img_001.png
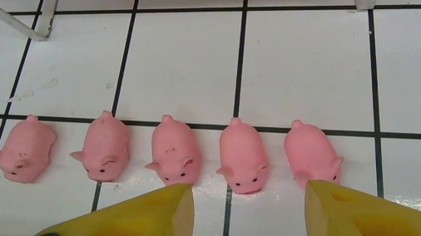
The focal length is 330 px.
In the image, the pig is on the left.
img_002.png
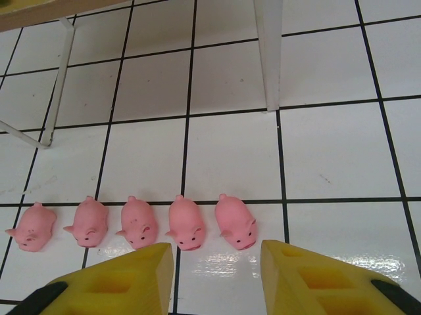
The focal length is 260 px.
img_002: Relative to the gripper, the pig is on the left.
